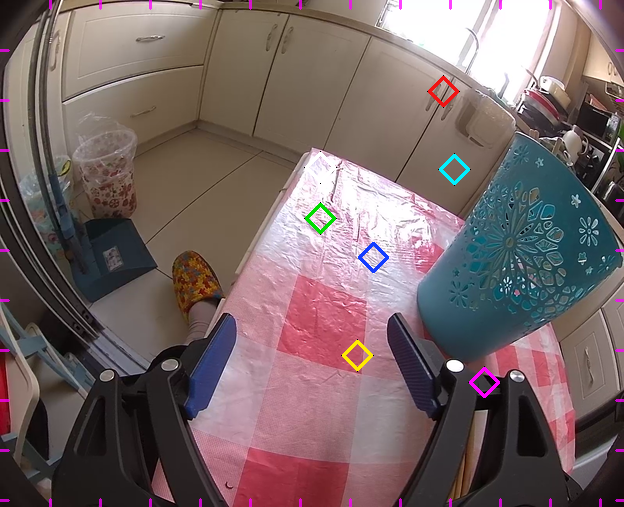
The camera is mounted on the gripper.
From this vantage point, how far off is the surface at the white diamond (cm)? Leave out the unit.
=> 27.3
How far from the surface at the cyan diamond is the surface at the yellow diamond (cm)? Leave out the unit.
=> 108.6
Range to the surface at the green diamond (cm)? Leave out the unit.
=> 21.2
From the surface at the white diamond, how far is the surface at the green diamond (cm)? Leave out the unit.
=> 9.3
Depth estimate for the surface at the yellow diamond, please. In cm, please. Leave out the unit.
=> 14.0
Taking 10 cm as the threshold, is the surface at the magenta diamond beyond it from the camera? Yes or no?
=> No.
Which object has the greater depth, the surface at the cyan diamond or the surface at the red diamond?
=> surface at the cyan diamond
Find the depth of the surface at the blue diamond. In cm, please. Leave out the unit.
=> 20.6
